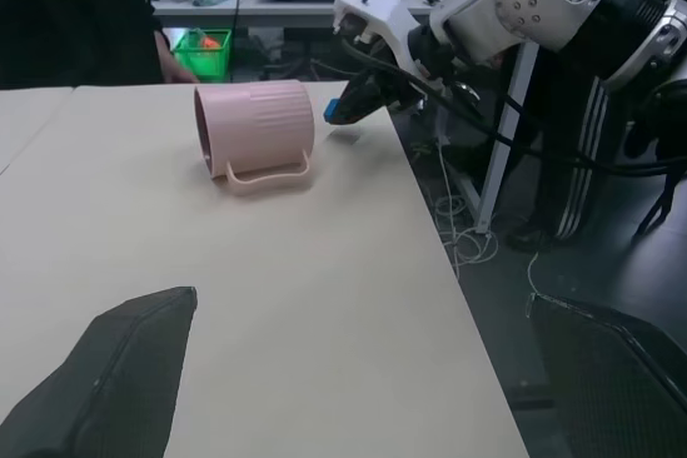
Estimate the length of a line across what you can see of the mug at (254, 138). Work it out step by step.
Actual size ≈ 9.4 cm
Endpoints: (252, 83), (257, 190)
Size in pixels = sqrt((257 - 252)^2 + (190 - 83)^2) = 107 px
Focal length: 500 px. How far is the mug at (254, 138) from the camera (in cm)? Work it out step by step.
Distance = focal length * actual size / size in pixels = 500 * 9.4 / 107 = 43.9 cm
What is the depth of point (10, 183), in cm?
45.6
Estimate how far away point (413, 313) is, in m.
0.322
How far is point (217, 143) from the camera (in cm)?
41.3
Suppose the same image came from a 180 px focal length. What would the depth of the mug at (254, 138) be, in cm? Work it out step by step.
Distance = focal length * actual size / size in pixels = 180 * 9.4 / 107 = 15.8 cm
